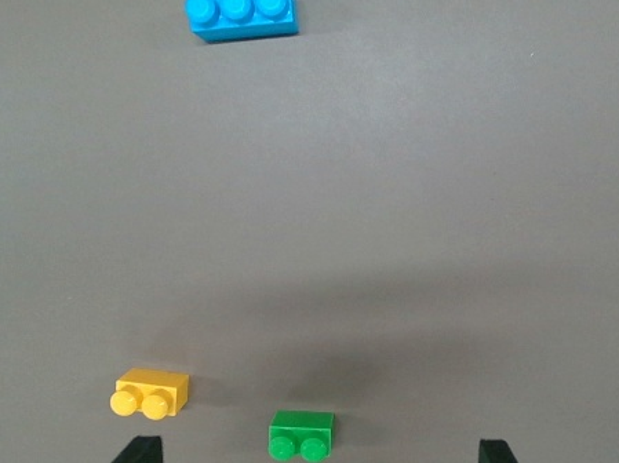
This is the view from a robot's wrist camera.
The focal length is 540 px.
(1) If you slide a sheet of paper up over the printed photo from its bottom edge, which of the blue three-stud brick at <237, 14> or the green brick at <299, 431> gets hidden first?
A. the green brick
B. the blue three-stud brick
Solution: A. the green brick
(2) If a tool sweeps the green brick at <299, 431> rightward in the camera image, does the green brick at <299, 431> get closer to the yellow block at <152, 393>?
A. yes
B. no
Solution: B. no
(3) Which thirds line could the yellow block at <152, 393> reach without crossing the centre of the frame: left or right?
A. left
B. right
Solution: A. left
